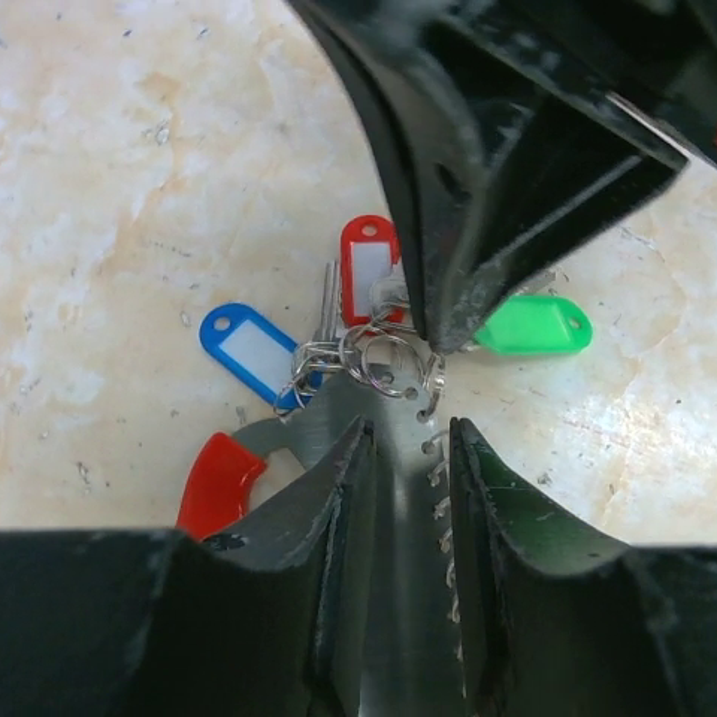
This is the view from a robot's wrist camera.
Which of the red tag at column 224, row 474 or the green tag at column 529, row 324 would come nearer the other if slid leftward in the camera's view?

The green tag

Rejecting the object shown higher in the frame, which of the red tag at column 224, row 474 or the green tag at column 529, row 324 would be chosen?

The red tag

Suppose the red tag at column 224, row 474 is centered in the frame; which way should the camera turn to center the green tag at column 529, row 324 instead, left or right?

Right

